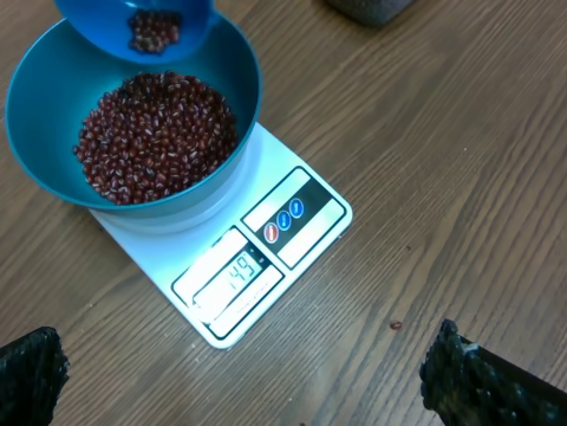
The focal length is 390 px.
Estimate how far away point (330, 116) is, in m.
0.356
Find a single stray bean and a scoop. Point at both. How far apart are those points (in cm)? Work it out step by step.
Single stray bean: pixel (393, 324), depth ≈ 29.0 cm
Scoop: pixel (142, 27), depth ≈ 28.2 cm
Offset in the image plane ≈ 29.1 cm
Depth offset = 29.0 − 28.2 = 0.8 cm
Straight-line distance = √(offset in the image plane² + depth offset²) = √(29.1² + 0.8²) = 29.1 cm
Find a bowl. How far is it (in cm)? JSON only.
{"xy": [39, 141], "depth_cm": 26.5}
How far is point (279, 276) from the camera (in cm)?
29.0
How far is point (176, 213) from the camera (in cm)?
26.5
